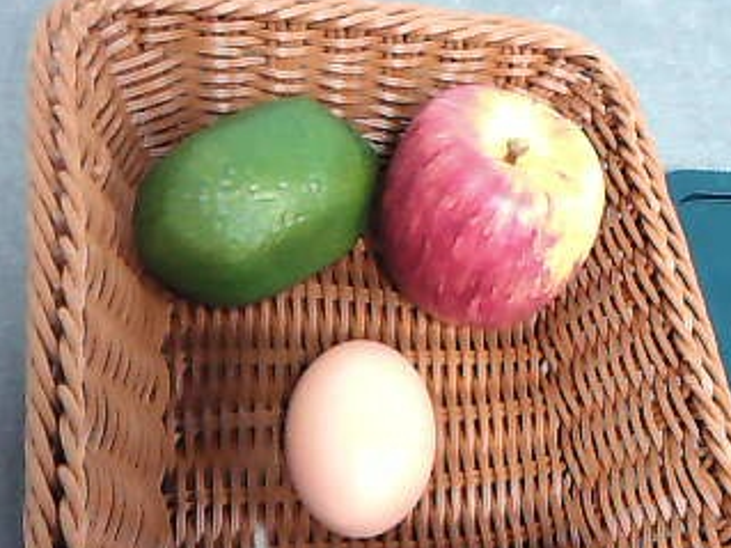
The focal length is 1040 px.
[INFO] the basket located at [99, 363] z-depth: 281 mm
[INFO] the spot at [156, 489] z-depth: 304 mm
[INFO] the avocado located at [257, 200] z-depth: 308 mm
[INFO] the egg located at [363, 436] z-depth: 292 mm
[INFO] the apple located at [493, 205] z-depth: 309 mm
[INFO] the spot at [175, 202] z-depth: 308 mm
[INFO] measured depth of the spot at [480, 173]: 311 mm
